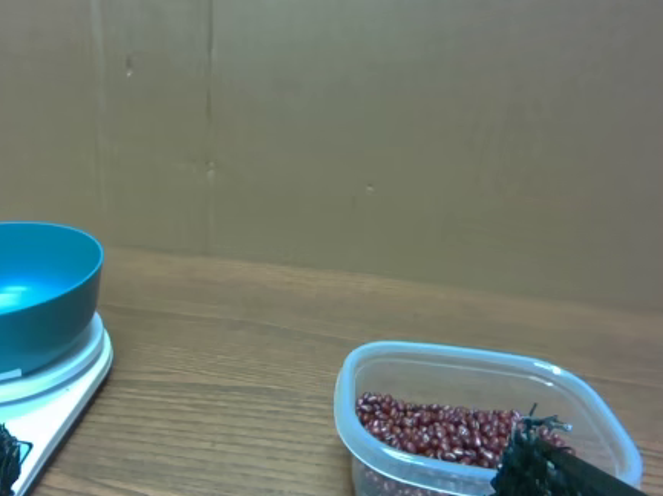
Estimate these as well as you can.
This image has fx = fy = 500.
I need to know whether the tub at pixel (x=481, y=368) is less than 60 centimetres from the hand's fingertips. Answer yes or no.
Yes
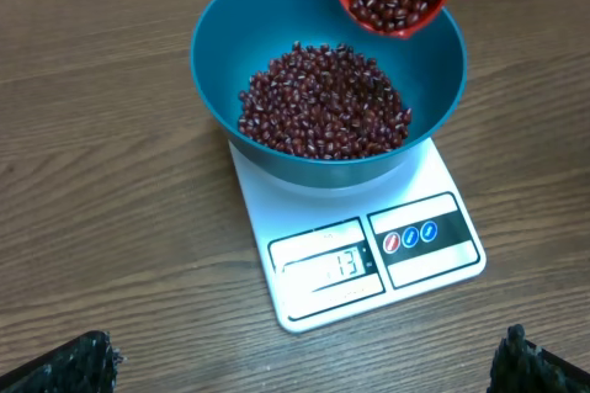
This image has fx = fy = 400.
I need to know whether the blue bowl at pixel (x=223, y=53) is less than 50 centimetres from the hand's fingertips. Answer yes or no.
Yes
